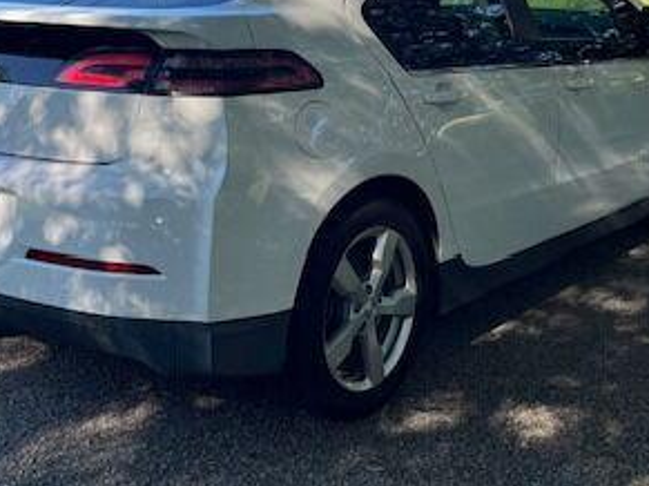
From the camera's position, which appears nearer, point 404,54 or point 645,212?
point 404,54

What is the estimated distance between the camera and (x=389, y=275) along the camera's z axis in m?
3.52

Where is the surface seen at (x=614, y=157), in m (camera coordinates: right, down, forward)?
(1.28, -0.38, 4.68)

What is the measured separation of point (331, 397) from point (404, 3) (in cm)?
135

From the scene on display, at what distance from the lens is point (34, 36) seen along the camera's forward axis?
9.99ft

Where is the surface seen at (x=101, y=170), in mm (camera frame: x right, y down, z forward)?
(-620, -201, 2881)

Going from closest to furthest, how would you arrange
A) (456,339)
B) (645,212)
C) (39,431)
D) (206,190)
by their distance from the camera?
(206,190)
(39,431)
(456,339)
(645,212)

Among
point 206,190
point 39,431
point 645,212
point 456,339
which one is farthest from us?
point 645,212

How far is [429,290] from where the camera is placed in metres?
3.66

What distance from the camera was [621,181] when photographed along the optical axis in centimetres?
476

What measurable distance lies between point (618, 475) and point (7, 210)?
6.43ft

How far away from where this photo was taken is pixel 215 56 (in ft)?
9.50

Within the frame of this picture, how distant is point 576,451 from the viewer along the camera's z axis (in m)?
3.34

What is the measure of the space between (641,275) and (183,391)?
2.42 metres

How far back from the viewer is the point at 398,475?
10.4 feet

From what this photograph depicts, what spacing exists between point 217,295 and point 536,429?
4.01 ft

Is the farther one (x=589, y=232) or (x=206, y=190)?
(x=589, y=232)

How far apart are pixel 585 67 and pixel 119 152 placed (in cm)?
232

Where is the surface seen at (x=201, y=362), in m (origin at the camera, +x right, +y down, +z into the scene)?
(-0.35, 0.33, 2.97)

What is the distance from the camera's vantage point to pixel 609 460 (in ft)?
10.8

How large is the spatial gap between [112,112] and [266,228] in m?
0.54

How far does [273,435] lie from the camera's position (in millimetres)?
3409
